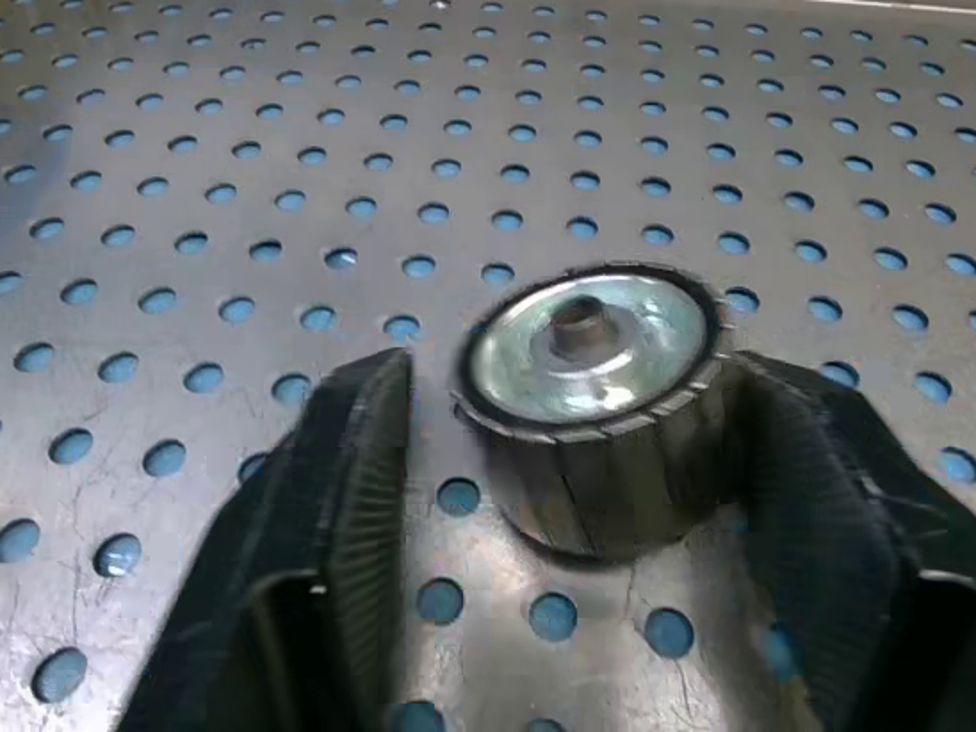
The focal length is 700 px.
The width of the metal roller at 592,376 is 3.3 cm.
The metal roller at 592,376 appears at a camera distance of 8.7 cm.
